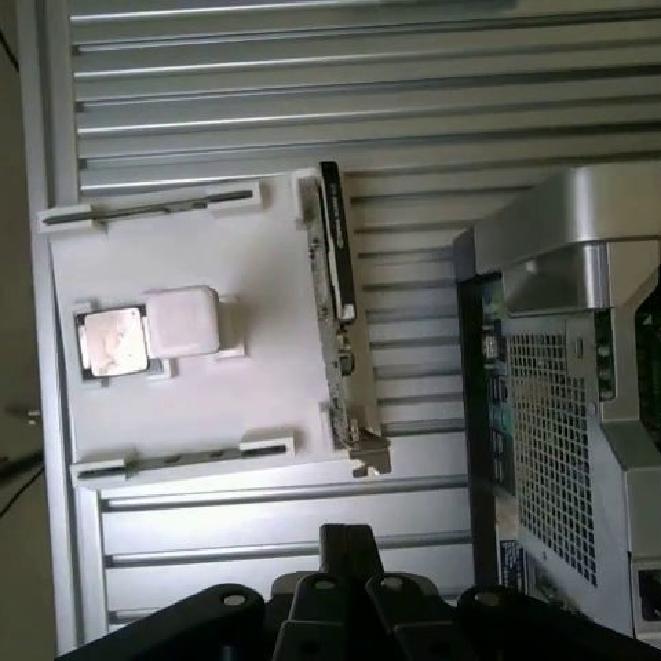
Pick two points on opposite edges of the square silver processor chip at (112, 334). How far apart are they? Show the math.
Physical span ≈ 4.2 cm
Edges: (109, 311), (118, 375)
Span in pixels = √((118 − 109)² + (375 − 311)²) = 65 px
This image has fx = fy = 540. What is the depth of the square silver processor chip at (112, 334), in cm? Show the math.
Depth = focal length × physical span ÷ span in pixels = 540 × 4.2 ÷ 65 = 34.9 cm
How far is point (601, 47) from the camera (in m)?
0.38
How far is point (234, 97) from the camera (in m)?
0.38
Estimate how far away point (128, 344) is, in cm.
35.4
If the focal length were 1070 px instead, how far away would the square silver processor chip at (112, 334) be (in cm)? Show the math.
Depth = focal length × physical span ÷ span in pixels = 1070 × 4.2 ÷ 65 = 69.1 cm
